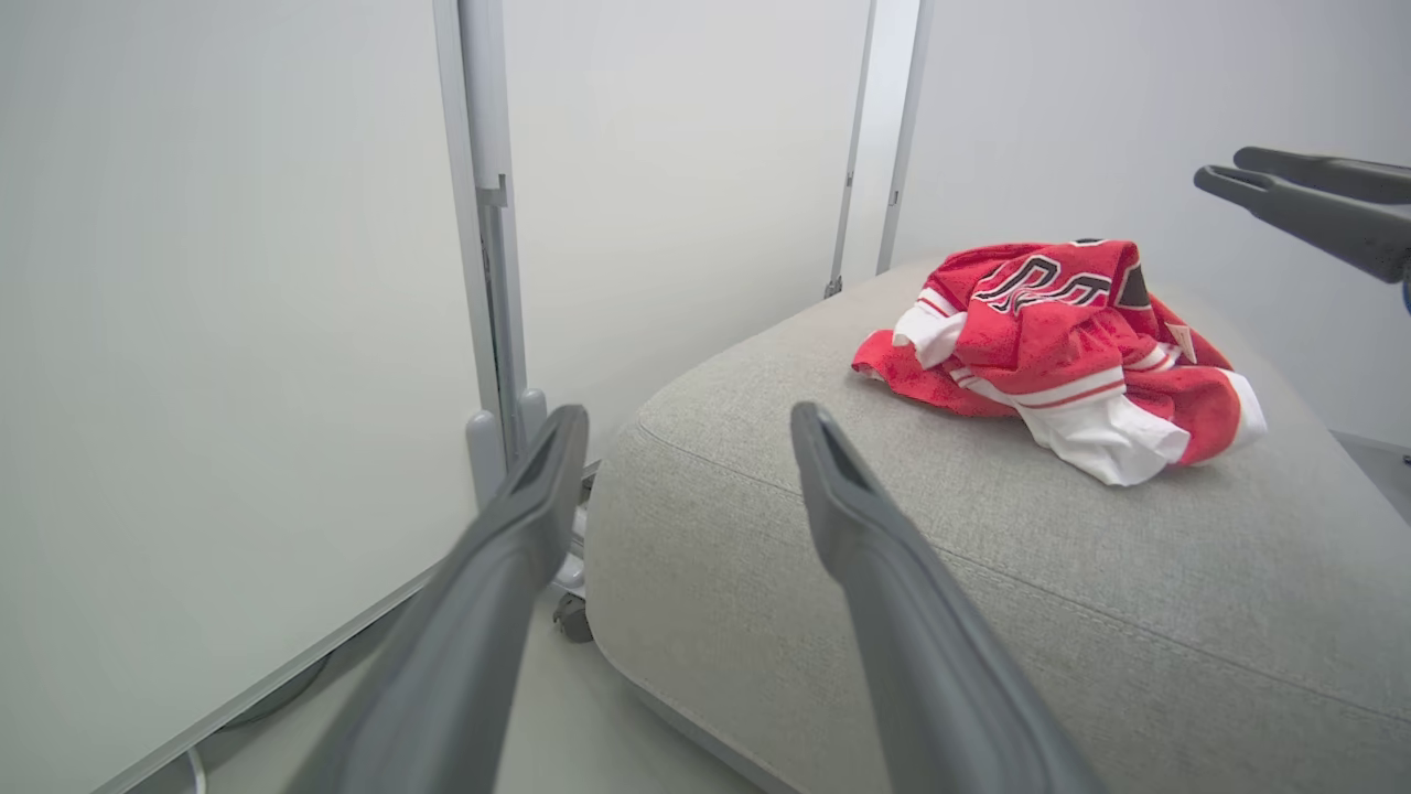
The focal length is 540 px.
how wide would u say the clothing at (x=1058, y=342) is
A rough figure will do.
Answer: About 14 centimetres
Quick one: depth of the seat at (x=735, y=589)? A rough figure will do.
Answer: About 36 centimetres
